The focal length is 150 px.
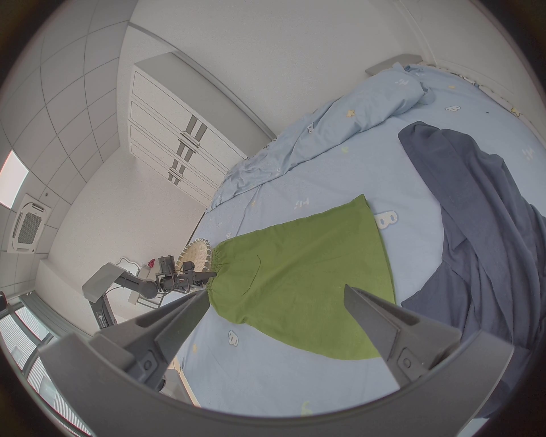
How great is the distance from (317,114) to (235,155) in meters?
0.995

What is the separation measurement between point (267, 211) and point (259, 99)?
139.7 cm

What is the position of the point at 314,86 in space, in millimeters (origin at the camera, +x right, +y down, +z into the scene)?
(379, -1183, 1007)

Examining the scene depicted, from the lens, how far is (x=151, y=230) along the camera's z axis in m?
2.418

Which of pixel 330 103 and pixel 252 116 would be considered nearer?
pixel 330 103

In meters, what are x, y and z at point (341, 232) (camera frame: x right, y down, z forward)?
(0.131, 0.026, 0.265)

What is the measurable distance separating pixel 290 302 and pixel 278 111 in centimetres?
166.4

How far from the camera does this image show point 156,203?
7.677 ft

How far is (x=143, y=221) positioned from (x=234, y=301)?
10.293 ft

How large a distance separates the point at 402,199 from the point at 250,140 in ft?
4.840

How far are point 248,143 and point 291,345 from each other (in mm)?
1535

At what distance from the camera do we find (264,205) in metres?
0.584

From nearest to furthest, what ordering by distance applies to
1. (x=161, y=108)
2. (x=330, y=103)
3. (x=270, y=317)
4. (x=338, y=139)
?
(x=270, y=317)
(x=338, y=139)
(x=330, y=103)
(x=161, y=108)

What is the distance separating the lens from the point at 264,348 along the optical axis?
9.45 inches

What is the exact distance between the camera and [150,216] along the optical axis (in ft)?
7.710

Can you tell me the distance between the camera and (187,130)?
3.917 feet

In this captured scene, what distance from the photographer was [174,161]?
64.85 inches

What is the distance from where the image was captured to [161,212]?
2422 millimetres

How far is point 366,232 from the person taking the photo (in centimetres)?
23.3

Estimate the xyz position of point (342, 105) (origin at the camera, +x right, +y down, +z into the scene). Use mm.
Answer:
(266, -429, 442)

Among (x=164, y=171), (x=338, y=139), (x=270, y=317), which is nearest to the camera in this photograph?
(x=270, y=317)

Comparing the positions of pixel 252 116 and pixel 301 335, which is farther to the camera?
pixel 252 116

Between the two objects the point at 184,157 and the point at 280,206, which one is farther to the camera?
the point at 184,157
